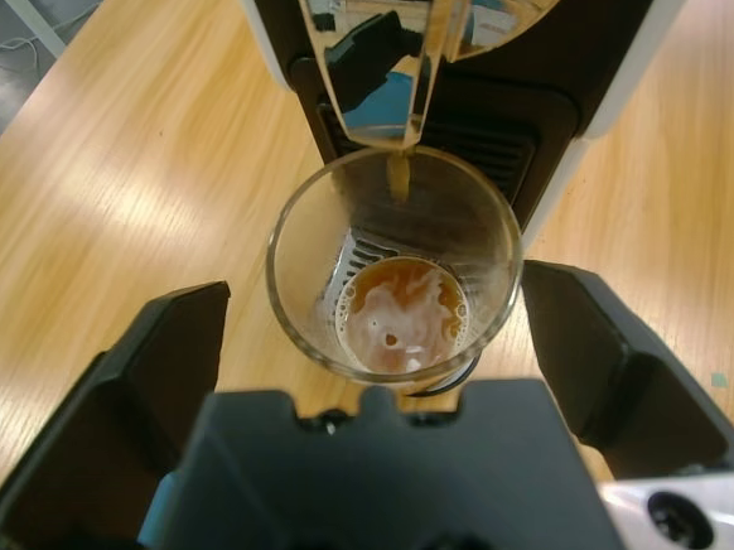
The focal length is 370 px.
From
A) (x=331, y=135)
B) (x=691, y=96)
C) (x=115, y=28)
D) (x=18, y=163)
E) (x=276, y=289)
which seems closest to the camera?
(x=276, y=289)

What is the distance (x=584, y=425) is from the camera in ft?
0.262

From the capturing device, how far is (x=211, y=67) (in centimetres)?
30.9

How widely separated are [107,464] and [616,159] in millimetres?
278

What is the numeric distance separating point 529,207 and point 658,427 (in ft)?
0.297

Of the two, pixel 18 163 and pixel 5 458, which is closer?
pixel 5 458

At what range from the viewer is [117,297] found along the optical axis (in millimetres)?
239

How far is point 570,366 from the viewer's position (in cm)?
8.9

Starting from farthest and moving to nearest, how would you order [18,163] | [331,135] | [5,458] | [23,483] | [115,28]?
1. [115,28]
2. [18,163]
3. [5,458]
4. [331,135]
5. [23,483]

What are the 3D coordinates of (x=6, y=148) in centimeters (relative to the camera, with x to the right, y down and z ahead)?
(-28.9, -10.2, 30.7)

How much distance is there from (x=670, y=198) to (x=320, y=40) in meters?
0.229

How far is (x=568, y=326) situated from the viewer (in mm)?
91

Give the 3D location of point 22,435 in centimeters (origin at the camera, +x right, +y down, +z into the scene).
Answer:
(-20.2, 9.4, 21.0)

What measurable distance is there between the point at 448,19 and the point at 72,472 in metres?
0.104

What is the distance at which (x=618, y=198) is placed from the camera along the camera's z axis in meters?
0.220

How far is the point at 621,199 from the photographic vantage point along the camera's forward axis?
0.220m

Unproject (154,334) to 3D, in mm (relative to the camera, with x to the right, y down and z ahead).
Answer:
(-46, 13, 81)

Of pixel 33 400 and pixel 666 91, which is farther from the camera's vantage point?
pixel 666 91

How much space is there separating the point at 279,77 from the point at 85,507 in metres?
0.122

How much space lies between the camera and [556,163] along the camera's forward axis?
0.383 ft

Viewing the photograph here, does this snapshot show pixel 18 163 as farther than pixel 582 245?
Yes

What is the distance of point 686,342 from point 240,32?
376mm

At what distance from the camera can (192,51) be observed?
0.320 m
